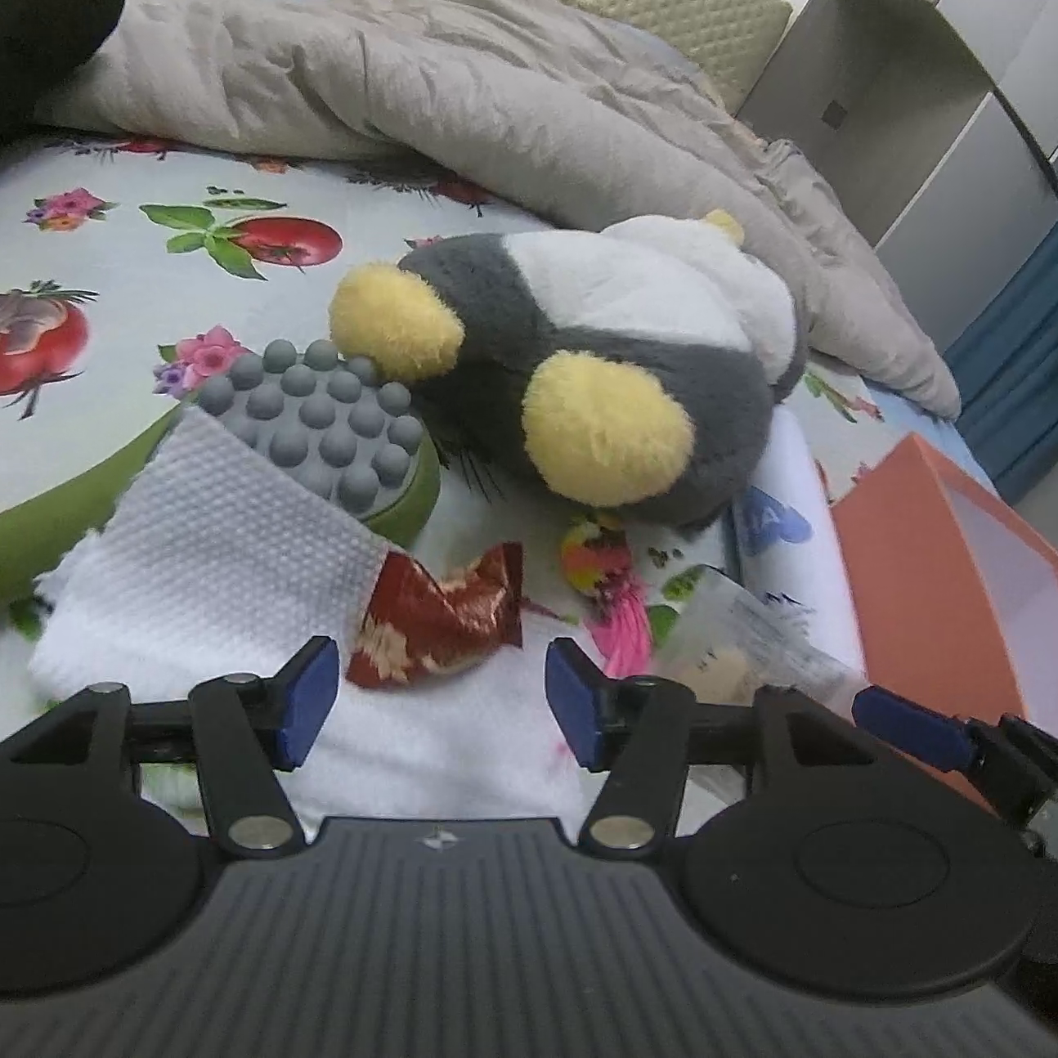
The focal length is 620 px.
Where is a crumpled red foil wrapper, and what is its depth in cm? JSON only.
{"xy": [437, 621], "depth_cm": 19.9}
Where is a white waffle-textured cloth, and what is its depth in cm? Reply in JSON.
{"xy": [225, 560], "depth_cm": 18.2}
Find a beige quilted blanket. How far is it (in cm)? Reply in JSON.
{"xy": [446, 86], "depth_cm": 39.1}
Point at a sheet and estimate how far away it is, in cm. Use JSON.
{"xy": [61, 380], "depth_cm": 23.3}
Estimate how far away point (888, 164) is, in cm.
131.5
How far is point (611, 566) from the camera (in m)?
0.261
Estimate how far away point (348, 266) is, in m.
0.343
